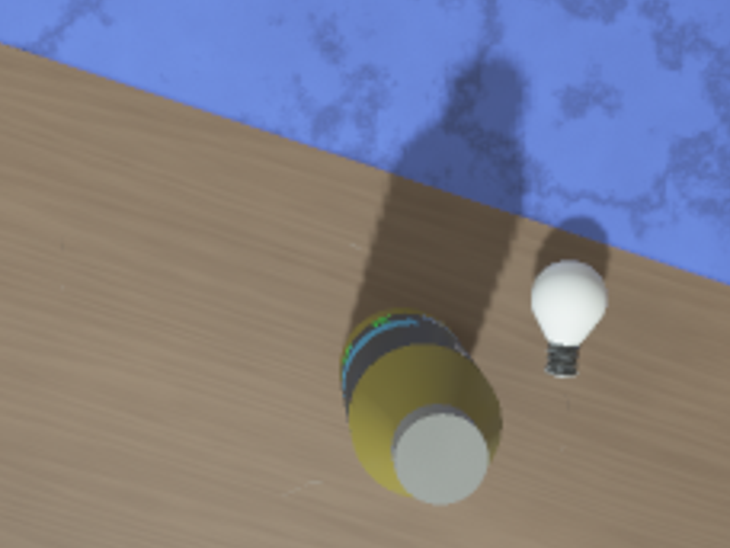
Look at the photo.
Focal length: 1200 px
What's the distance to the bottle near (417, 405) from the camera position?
~39.5 cm.
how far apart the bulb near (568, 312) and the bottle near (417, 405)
~11.4 cm.
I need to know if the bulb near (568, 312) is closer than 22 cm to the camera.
No.
